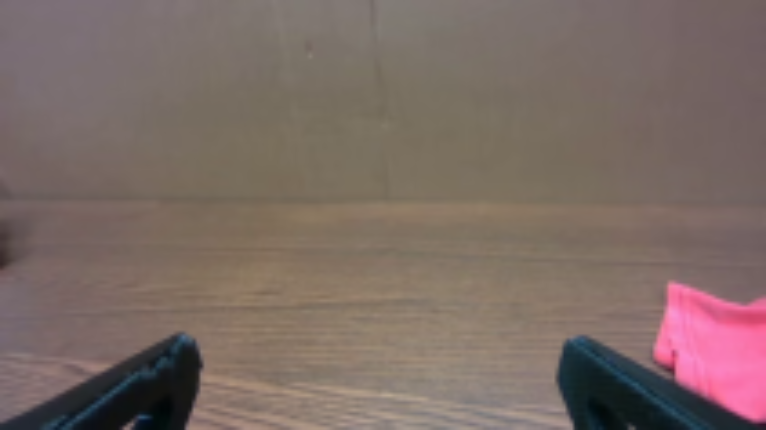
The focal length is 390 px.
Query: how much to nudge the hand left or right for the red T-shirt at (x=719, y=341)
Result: right by 11.0 in
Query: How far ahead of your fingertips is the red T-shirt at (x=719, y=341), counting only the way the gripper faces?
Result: about 6.9 in
